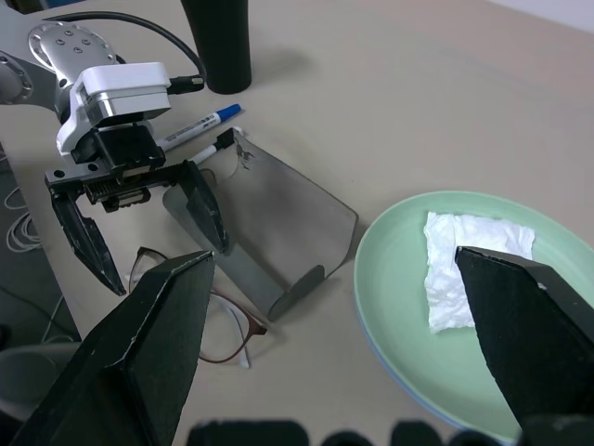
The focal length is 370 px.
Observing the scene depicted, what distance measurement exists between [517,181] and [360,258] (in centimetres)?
19.5

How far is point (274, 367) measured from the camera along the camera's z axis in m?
0.245

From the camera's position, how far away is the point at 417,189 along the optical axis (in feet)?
1.132

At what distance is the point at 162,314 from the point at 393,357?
0.198 m

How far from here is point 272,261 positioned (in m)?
0.296

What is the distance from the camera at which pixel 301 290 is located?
272mm

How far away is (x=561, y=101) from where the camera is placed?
42.1 cm

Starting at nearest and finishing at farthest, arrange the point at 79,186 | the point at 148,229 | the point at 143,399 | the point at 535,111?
the point at 143,399 < the point at 79,186 < the point at 148,229 < the point at 535,111

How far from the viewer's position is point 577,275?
0.265m

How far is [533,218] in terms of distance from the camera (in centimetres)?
28.7

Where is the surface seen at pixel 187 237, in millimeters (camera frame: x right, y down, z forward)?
(-90, 12, 315)

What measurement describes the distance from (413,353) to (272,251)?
13.1 cm

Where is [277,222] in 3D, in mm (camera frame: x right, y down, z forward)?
(-14, 0, 323)

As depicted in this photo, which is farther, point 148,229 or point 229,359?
point 148,229

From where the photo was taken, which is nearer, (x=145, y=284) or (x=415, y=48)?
(x=145, y=284)

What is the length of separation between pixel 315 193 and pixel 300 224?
33mm

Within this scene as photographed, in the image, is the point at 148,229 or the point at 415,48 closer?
the point at 148,229

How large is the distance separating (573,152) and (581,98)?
0.109 metres

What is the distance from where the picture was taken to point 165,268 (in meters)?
0.081

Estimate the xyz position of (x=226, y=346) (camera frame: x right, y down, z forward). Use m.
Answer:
(-0.046, 0.086, 0.254)

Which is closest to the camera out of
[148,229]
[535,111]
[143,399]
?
[143,399]

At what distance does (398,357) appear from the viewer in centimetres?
23.5

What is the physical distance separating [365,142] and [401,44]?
22.2cm
